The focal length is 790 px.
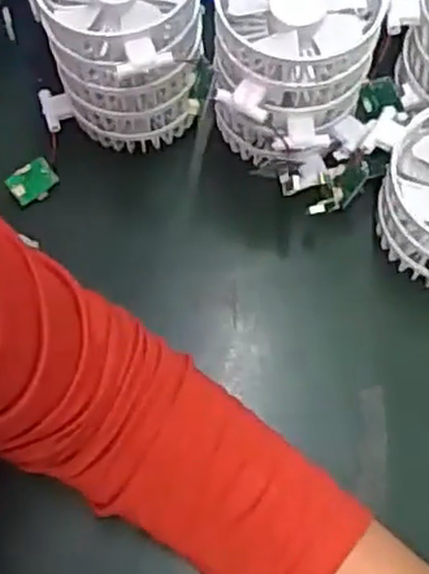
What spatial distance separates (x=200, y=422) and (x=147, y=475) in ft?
0.12

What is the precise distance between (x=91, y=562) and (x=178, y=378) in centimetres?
13.6

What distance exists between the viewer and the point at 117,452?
0.39 meters

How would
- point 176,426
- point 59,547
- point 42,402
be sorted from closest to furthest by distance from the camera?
point 42,402, point 176,426, point 59,547

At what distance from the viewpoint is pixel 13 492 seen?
0.46 metres

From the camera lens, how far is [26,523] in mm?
453

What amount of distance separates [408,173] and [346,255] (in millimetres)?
66

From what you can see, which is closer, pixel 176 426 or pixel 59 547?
pixel 176 426

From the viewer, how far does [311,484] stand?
0.38 metres

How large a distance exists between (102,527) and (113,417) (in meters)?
0.11

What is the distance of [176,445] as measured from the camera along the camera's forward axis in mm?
379

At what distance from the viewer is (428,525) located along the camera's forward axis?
0.44 m

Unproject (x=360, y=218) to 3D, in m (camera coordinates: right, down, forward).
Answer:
(0.091, -0.043, 0.493)

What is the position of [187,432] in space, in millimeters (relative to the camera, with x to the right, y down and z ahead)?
(-13, 69, 380)

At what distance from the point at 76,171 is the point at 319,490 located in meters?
0.26

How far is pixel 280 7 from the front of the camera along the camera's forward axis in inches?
16.59

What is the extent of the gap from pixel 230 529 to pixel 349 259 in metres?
0.19

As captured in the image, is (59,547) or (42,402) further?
(59,547)

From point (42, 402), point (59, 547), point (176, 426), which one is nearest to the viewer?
point (42, 402)

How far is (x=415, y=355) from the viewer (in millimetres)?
472

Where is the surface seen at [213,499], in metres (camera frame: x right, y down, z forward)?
(-0.001, 0.100, 0.379)

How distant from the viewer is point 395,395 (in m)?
0.47
